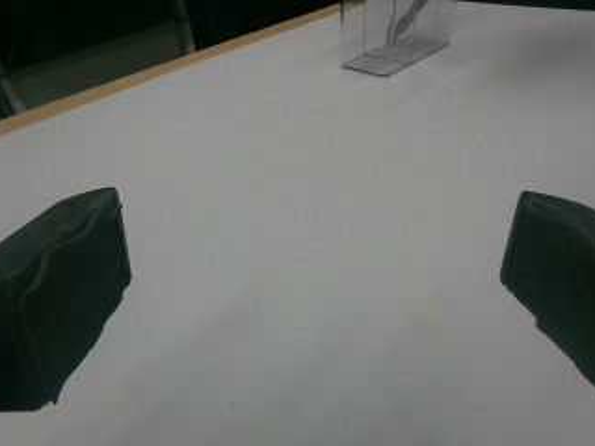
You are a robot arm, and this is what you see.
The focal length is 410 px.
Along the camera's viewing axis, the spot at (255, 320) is 186 millimetres out.
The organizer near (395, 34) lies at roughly 387 millimetres from the camera.
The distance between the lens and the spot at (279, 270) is 210 millimetres.
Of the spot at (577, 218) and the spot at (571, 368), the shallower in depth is the spot at (577, 218).
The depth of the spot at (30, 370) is 62 millimetres.
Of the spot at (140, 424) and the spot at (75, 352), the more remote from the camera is the spot at (140, 424).
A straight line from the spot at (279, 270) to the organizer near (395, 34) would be 289 millimetres long.
